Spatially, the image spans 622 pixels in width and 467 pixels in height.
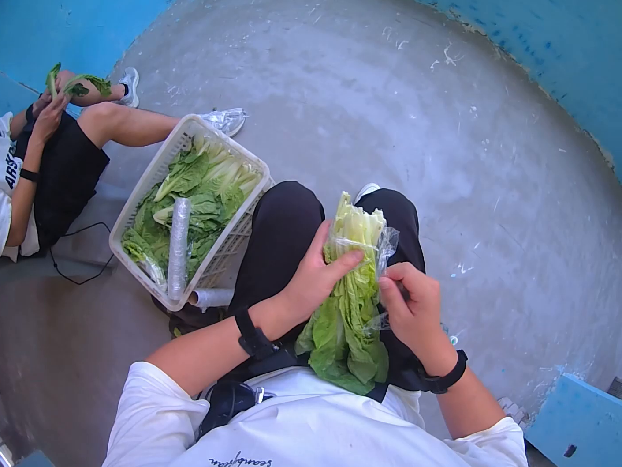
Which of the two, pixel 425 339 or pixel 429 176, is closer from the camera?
pixel 425 339

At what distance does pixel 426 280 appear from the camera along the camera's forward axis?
29.0 centimetres

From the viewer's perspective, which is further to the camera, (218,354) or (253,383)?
(253,383)

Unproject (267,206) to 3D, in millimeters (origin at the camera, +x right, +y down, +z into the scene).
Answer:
(-82, -49, 503)

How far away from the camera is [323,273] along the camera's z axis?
33.8 centimetres

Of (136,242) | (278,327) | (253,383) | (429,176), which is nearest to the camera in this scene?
(278,327)

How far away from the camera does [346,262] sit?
1.105 feet

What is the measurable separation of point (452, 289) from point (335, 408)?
927 mm

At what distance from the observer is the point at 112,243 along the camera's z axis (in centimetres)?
72.8

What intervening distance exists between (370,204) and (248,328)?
1.169 ft

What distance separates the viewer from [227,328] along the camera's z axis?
337 millimetres

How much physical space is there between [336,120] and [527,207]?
3.365ft

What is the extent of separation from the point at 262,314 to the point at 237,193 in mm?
531

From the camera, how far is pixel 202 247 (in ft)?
2.545

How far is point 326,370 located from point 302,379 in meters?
0.041

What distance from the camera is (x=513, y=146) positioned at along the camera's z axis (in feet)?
3.426

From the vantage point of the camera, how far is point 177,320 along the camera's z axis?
953 millimetres

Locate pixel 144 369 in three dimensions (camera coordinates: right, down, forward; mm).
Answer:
(-224, 180, 279)

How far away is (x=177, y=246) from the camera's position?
717mm

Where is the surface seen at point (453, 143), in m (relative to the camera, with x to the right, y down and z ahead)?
(0.622, -0.395, 1.033)

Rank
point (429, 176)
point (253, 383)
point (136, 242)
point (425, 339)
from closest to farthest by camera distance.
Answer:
point (425, 339) → point (253, 383) → point (136, 242) → point (429, 176)

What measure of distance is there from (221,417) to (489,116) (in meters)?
1.516

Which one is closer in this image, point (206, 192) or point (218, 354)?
point (218, 354)
